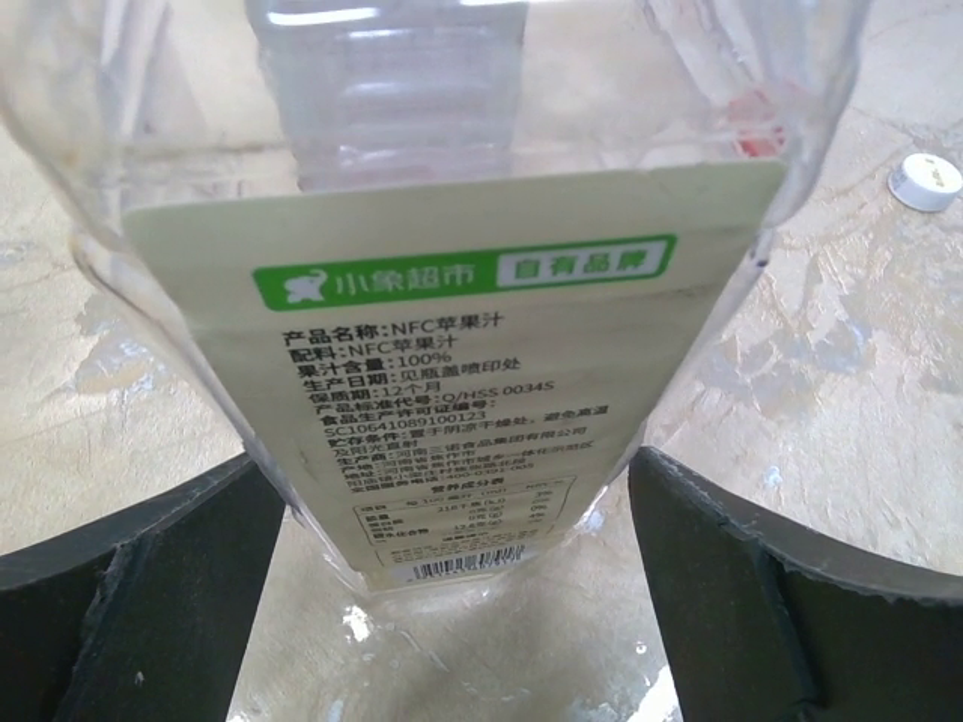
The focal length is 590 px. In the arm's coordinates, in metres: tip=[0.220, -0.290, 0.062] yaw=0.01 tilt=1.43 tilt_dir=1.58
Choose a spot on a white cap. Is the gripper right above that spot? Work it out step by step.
White cap: pixel (927, 181)
Where the gripper would land: (458, 528)
Gap right in the picture: about 0.224 m
Gap up in the picture: about 0.171 m
Picture right, in the arm's axes = (cos(yaw), sin(yaw)) = (cos(0.01), sin(0.01)) = (1.000, 0.010)
Picture up, in the arm's axes = (-sin(yaw), cos(yaw)) = (-0.010, 1.000)
Move = gap right * picture right + gap up * picture up = 0.224 * (1.000, 0.010) + 0.171 * (-0.010, 1.000) = (0.222, 0.173) m
Goal = tip + move = (0.220, -0.290) + (0.222, 0.173) = (0.442, -0.117) m
Distance to move = sqrt(0.222^2 + 0.173^2) = 0.281 m
Lined up (within 0.02 m)? 0.281 >= 0.02, so no
